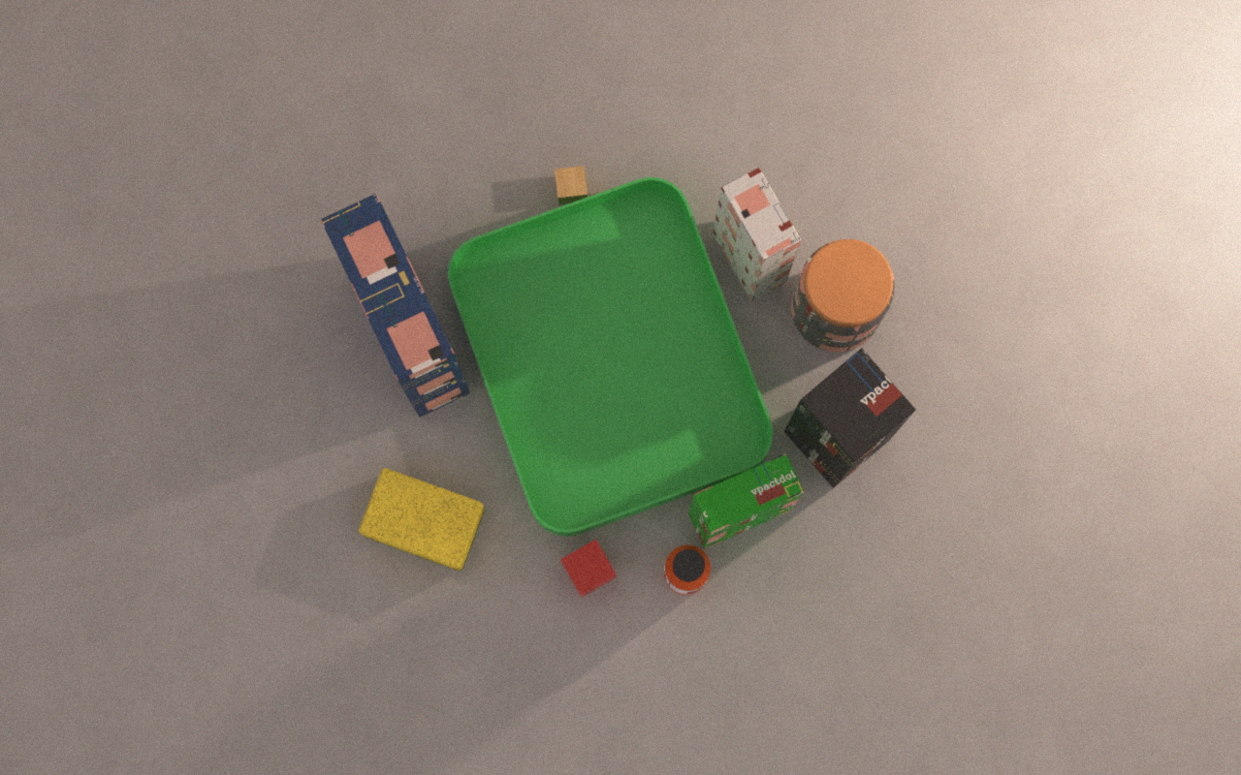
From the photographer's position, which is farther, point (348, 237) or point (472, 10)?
point (472, 10)

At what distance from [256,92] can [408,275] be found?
0.366 meters

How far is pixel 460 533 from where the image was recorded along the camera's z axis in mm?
2122

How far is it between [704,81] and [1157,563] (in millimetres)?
651

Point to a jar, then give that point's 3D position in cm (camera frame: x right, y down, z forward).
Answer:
(843,294), at (20.7, -8.6, 206.9)

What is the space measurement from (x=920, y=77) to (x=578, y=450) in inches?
20.12

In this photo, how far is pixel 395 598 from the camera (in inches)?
84.65

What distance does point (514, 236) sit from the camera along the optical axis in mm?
2205

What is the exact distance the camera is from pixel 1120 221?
2.212 m

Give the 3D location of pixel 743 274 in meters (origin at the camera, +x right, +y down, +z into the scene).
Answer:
(0.119, -0.110, 2.162)

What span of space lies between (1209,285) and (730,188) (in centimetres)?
51.9

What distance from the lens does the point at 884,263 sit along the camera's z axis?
2.074m

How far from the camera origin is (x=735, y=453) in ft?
7.120

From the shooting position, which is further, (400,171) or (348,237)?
(400,171)

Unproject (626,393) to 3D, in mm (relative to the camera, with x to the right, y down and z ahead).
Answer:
(6, 6, 2180)

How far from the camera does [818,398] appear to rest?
198.0 cm

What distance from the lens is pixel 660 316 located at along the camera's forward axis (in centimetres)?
219.3
